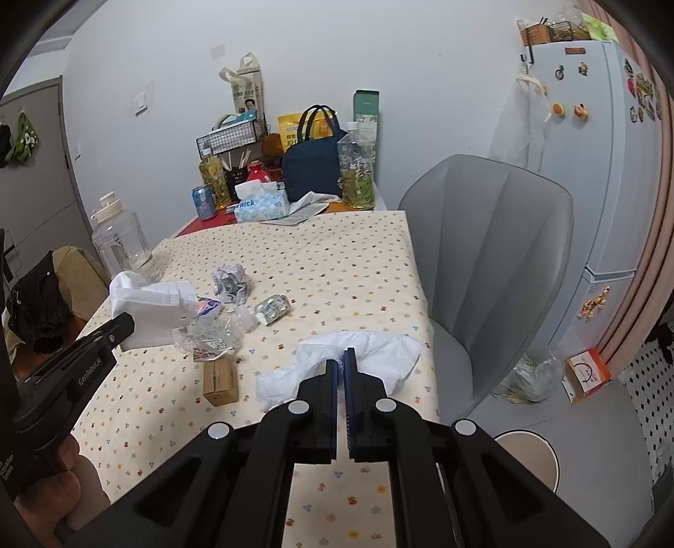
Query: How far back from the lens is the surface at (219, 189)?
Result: It's about 80.9cm away.
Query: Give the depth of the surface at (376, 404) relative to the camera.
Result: I'd estimate 7.8cm.
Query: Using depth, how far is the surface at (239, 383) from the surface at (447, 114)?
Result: Straight line: 112.1cm.
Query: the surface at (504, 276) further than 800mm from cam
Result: No.
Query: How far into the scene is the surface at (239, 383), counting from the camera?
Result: The camera is 26.8cm from the surface at (239, 383).
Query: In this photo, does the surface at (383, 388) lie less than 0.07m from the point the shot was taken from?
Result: No.
